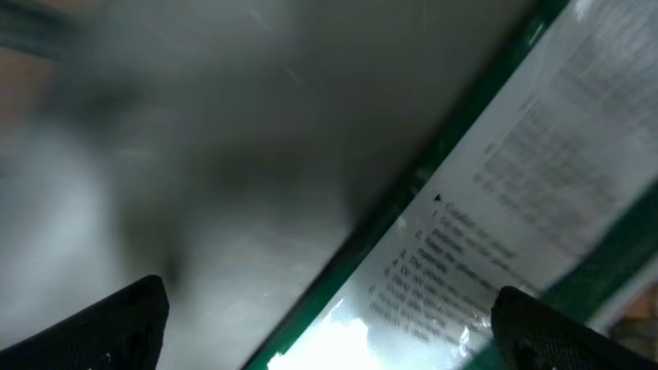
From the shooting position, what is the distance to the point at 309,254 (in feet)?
0.33

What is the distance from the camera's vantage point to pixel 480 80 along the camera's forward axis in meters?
0.09

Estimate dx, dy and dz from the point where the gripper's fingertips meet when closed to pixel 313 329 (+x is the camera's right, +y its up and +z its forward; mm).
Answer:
(-5, -12, 9)

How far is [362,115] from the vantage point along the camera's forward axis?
93mm

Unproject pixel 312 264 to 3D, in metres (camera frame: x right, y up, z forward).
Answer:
(-0.006, -0.024, 0.103)

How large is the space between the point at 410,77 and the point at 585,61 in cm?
4.8

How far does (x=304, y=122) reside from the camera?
0.09 metres

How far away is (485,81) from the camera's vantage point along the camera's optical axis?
0.09m

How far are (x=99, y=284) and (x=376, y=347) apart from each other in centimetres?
8.7

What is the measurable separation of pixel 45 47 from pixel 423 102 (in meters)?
0.10

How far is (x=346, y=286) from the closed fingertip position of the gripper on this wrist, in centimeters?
0.9

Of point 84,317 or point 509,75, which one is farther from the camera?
point 509,75

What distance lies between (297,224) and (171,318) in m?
0.05

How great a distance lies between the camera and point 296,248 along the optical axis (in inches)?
3.97

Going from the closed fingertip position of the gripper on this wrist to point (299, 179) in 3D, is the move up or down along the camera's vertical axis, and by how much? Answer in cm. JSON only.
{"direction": "up", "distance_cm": 3.5}

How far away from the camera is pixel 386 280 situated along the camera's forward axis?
102 millimetres

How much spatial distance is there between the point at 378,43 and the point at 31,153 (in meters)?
0.10

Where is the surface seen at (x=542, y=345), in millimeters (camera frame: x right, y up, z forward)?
(48, -37, 75)

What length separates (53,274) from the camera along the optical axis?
0.316ft

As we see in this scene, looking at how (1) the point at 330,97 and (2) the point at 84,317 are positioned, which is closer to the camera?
(2) the point at 84,317

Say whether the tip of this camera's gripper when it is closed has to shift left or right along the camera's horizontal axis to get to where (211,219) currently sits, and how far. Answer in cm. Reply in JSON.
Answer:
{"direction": "left", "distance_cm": 3.4}

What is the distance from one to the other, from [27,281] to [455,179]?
0.418ft

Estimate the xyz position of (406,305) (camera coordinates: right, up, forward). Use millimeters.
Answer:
(23, -38, 104)

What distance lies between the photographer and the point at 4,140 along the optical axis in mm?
86

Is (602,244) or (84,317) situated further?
(602,244)
